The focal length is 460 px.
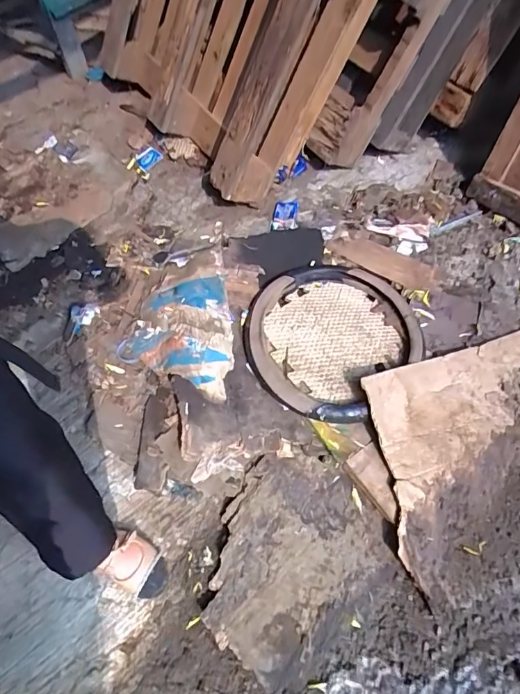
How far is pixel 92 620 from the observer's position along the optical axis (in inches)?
32.18

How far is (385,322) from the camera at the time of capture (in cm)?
106.7

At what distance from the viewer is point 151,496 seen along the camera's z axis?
920mm

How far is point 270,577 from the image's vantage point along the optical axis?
819 mm

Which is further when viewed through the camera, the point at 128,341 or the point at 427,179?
the point at 427,179

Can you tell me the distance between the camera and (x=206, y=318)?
38.97 inches

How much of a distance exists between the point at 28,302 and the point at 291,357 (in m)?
0.670

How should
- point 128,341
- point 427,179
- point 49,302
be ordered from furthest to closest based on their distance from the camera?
1. point 427,179
2. point 49,302
3. point 128,341

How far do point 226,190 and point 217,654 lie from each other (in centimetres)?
101.3

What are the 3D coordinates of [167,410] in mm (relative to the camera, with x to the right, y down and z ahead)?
(-191, 131, 951)

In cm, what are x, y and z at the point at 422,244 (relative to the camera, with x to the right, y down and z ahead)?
(43.0, -27.2, 122.4)

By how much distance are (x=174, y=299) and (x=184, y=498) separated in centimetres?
42.5

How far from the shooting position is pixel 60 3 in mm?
1490

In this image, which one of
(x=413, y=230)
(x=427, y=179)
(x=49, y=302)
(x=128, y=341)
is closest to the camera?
(x=128, y=341)

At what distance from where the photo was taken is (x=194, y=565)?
0.851m

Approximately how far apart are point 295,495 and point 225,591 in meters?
0.208

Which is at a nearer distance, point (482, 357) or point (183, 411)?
point (183, 411)

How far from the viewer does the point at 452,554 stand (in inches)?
32.60

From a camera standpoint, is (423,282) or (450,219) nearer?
(423,282)

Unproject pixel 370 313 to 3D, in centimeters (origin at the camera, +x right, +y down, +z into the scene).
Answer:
(26.0, -7.7, 108.3)

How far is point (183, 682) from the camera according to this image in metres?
0.764

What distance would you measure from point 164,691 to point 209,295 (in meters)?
0.734

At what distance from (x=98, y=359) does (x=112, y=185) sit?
1.899ft
